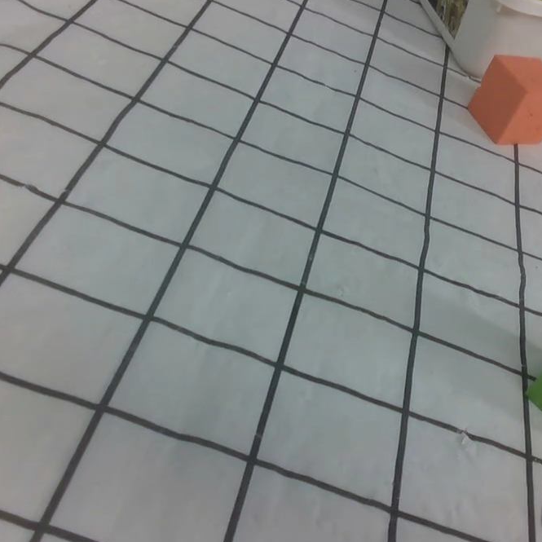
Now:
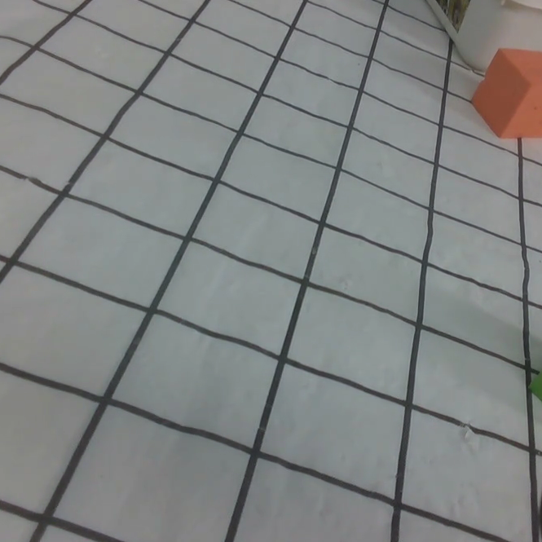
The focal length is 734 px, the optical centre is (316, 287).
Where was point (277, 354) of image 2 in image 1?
[274, 361]
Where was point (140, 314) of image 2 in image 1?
[137, 321]
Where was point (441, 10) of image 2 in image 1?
[437, 16]
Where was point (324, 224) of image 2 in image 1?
[321, 231]
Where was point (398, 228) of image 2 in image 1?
[394, 235]
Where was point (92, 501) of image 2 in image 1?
[88, 509]
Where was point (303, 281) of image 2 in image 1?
[300, 288]
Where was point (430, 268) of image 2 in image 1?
[427, 274]
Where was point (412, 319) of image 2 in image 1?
[409, 325]
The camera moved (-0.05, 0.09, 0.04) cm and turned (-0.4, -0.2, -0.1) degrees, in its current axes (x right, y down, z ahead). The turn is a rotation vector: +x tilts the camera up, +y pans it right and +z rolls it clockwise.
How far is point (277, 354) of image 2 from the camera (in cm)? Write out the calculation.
Match in image 1: (274, 361)
Lens distortion: small
Corrected for the turn = (274, 361) rotated by (0.4, 0.2, 0.1) degrees = (276, 356)
Disparity in y = 356 − 354 = 2 px, too small to triangulate
Depth ≈ 26.1 cm
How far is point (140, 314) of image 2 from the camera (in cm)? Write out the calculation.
Match in image 1: (137, 321)
Lens distortion: small
Corrected for the turn = (137, 321) rotated by (0.4, 0.2, 0.1) degrees = (140, 316)
Disparity in y = 316 − 314 = 2 px, too small to triangulate
Depth ≈ 25.3 cm
